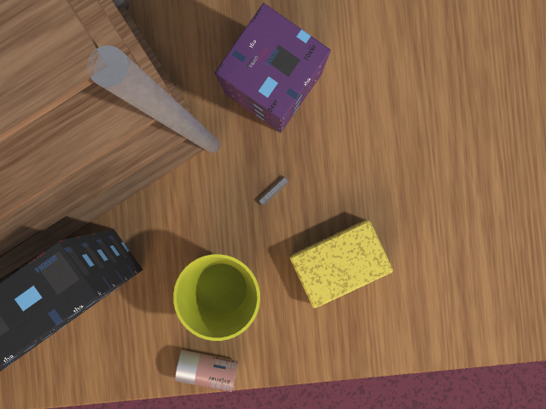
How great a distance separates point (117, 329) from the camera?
1.037m

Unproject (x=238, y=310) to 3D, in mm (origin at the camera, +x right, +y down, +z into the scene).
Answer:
(-36, 112, 1019)

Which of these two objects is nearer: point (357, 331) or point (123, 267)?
point (123, 267)

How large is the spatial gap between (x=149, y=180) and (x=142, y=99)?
22.51 inches

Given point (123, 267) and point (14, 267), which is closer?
point (123, 267)

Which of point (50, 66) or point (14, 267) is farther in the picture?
point (14, 267)

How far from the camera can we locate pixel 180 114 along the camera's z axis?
1.978 ft

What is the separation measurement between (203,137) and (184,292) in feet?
0.735

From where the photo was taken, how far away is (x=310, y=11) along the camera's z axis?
103.2cm

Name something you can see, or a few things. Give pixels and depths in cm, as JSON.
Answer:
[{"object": "battery", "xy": [206, 371], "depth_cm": 100.4}]

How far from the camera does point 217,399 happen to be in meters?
1.871

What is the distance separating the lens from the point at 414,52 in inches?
40.63

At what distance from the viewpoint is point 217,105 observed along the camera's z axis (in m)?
1.033

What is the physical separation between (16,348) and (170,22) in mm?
415

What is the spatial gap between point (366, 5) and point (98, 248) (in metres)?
0.387

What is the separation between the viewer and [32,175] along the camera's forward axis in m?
0.600

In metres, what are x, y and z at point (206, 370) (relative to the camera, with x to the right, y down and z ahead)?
(-0.068, 0.172, 1.004)

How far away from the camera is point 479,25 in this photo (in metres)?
1.031
